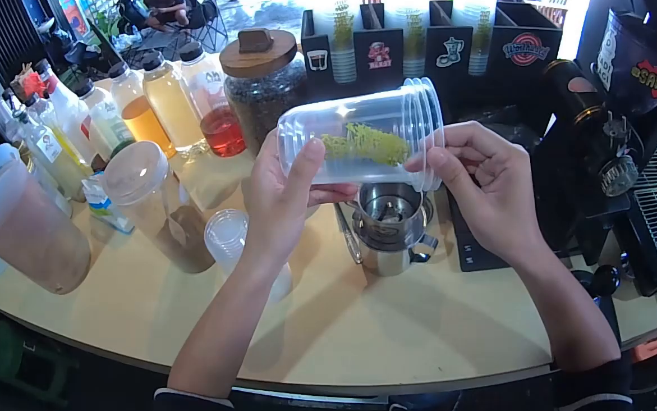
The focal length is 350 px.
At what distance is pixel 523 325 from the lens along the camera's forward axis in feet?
1.33

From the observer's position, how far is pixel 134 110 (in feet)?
1.91

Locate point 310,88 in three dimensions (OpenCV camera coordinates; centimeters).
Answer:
(-2.8, -18.6, 52.5)

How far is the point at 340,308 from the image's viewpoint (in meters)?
0.45

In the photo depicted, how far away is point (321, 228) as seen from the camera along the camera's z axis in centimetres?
53.9

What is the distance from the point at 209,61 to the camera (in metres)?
0.53

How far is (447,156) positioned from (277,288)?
33.1 cm

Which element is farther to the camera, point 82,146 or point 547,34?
point 82,146

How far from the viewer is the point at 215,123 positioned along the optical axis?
0.64 metres

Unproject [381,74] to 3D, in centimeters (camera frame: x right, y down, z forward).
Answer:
(7.9, -19.2, 47.6)

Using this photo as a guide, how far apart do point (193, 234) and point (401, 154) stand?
34.7 centimetres

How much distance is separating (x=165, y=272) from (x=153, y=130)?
0.33 metres

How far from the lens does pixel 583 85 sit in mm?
357

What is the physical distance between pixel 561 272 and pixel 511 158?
11.5 cm

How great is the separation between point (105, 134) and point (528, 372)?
2.919ft

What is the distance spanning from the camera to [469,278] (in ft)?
1.48

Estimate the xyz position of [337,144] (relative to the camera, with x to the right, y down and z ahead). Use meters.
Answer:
(0.007, -0.044, 0.245)

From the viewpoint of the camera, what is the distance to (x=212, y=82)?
1.983 ft

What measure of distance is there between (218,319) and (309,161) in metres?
0.16
